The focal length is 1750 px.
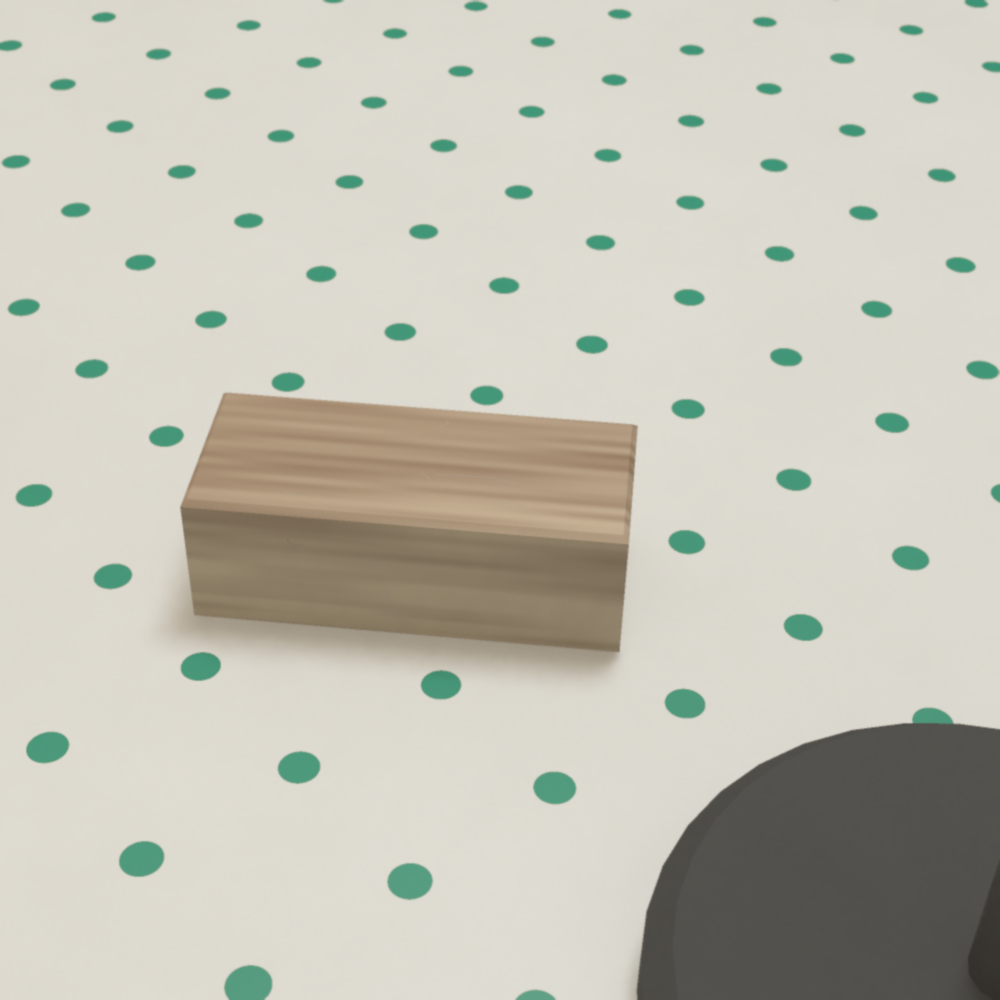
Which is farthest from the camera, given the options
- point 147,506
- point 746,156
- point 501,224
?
point 746,156

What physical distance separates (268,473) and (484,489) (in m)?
0.044

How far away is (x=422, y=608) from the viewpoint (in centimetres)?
36.0

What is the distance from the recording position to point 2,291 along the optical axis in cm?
46.2

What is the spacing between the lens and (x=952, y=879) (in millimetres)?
298

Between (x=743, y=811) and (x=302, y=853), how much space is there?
81mm

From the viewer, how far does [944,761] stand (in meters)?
0.318

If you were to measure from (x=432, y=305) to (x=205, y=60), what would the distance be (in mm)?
160

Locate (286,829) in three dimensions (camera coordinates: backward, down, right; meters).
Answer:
(-0.326, 0.061, -0.040)

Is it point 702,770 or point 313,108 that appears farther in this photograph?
point 313,108

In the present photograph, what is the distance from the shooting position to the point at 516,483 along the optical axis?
35.4cm

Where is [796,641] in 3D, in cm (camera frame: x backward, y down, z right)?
(-36.7, 3.0, 6.2)

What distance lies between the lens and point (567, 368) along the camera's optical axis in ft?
1.445

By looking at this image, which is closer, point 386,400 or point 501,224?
point 386,400

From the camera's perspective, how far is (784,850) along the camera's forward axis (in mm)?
302

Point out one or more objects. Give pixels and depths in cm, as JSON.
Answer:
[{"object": "block", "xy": [412, 521], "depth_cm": 34.6}]

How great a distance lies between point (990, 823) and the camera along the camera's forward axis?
0.307 metres

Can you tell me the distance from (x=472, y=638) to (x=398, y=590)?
1.9 cm
